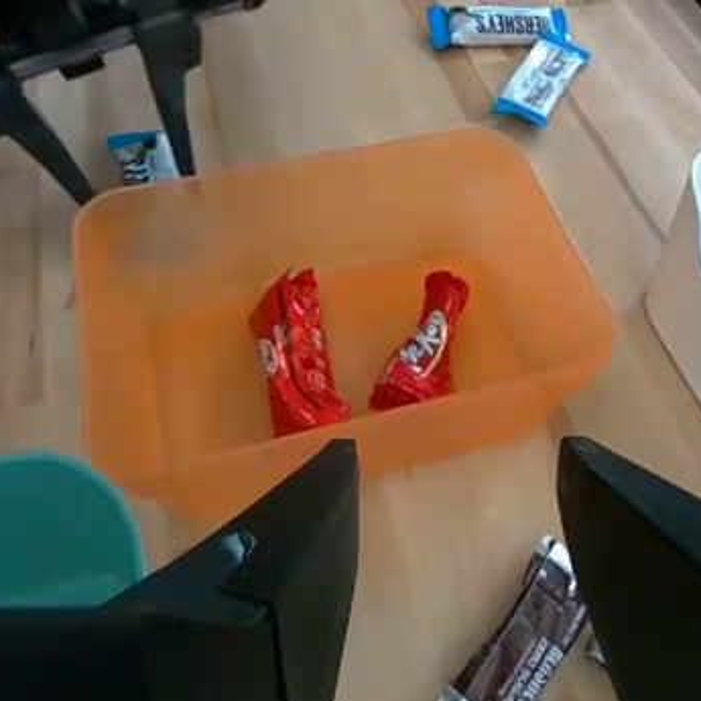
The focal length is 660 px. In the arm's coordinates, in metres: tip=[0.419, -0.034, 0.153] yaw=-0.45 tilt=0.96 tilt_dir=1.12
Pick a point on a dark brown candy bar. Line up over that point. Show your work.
Dark brown candy bar: pixel (490, 697)
Spot straight below the gripper: (439, 656)
Offset right in the picture ≈ 0.017 m
Offset up in the picture ≈ -0.015 m
Picture right, in the arm's axes = (cos(yaw), sin(yaw)) = (cos(-0.45), sin(-0.45)) = (0.900, -0.435)
Picture up, in the arm's axes = (-sin(yaw), cos(yaw)) = (0.435, 0.900)
Move = offset right × picture right + offset up × picture up = 0.017 × (0.900, -0.435) + (-0.015) × (0.435, 0.900) = (0.009, -0.021) m
Target = tip + move = (0.419, -0.034) + (0.009, -0.021) = (0.428, -0.055) m
Length of the move = √(0.009² + (-0.021)²) = 0.023 m
Lined up to begin with (within 0.02 m)? 0.023 ≥ 0.02, so no
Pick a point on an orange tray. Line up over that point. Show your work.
Orange tray: pixel (387, 212)
Spot straight below the gripper: (439, 656)
Offset right in the picture ≈ -0.023 m
Offset up in the picture ≈ 0.185 m
Picture right, in the arm's axes = (cos(yaw), sin(yaw)) = (cos(-0.45), sin(-0.45)) = (0.900, -0.435)
Picture up, in the arm's axes = (-sin(yaw), cos(yaw)) = (0.435, 0.900)
Move = offset right × picture right + offset up × picture up = -0.023 × (0.900, -0.435) + 0.185 × (0.435, 0.900) = (0.060, 0.177) m
Target = tip + move = (0.419, -0.034) + (0.060, 0.177) = (0.479, 0.143) m
Length of the move = √(0.060² + 0.177²) = 0.187 m
Lined up to begin with (within 0.02 m)? 0.187 ≥ 0.02, so no
